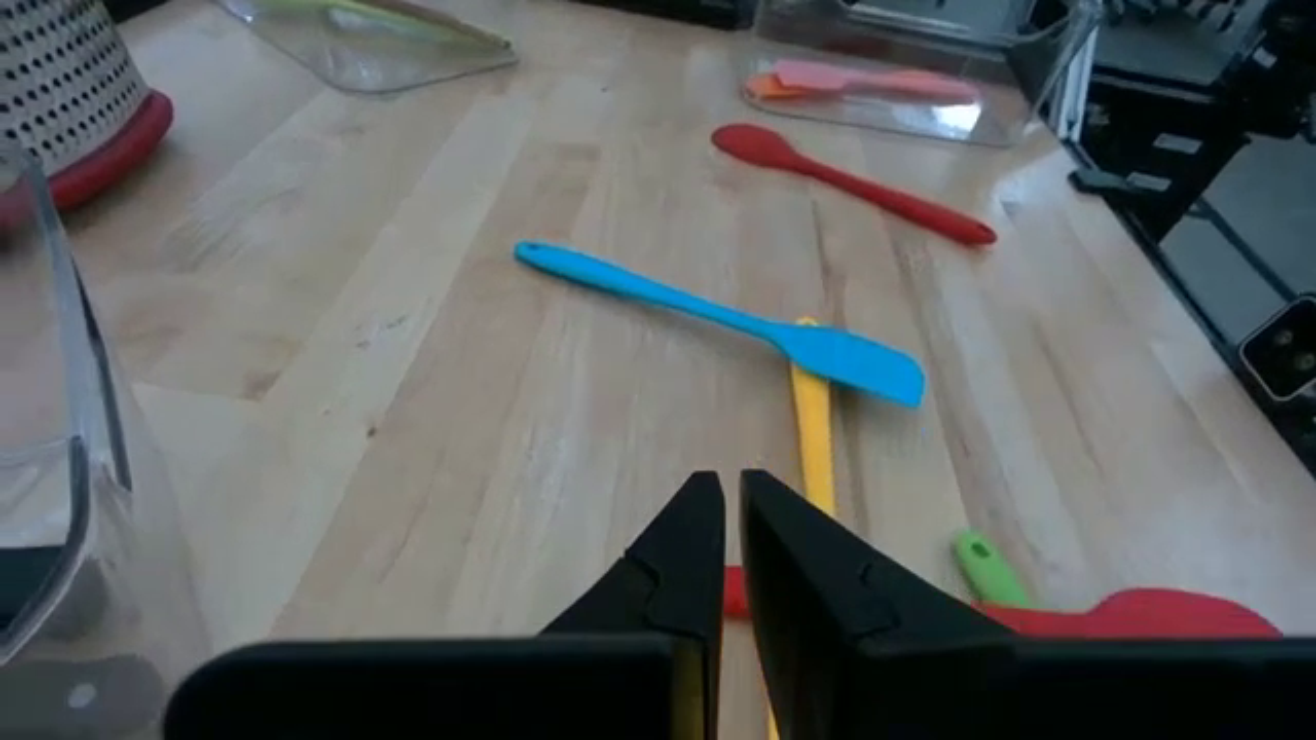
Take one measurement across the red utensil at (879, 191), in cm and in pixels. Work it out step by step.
True size ≈ 19.8 cm
Edges: (716, 130), (996, 236)
Apparent size = √((996 − 716)² + (236 − 130)²) = 299 px
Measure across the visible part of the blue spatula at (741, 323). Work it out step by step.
True size ≈ 20.3 cm
Edges: (515, 248), (925, 385)
Apparent size = √((925 − 515)² + (385 − 248)²) = 432 px
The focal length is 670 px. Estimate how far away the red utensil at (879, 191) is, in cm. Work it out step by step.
Distance = focal length × true size ÷ apparent size = 670 × 19.8 ÷ 299 = 44.4 cm
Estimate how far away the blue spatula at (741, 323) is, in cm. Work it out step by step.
Distance = focal length × true size ÷ apparent size = 670 × 20.3 ÷ 432 = 31.5 cm
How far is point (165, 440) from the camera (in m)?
0.233
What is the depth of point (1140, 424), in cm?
31.9
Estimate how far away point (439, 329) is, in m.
0.292
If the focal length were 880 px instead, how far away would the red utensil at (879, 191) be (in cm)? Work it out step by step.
Distance = focal length × true size ÷ apparent size = 880 × 19.8 ÷ 299 = 58.3 cm
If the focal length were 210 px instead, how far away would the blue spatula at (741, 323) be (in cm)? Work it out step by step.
Distance = focal length × true size ÷ apparent size = 210 × 20.3 ÷ 432 = 9.9 cm
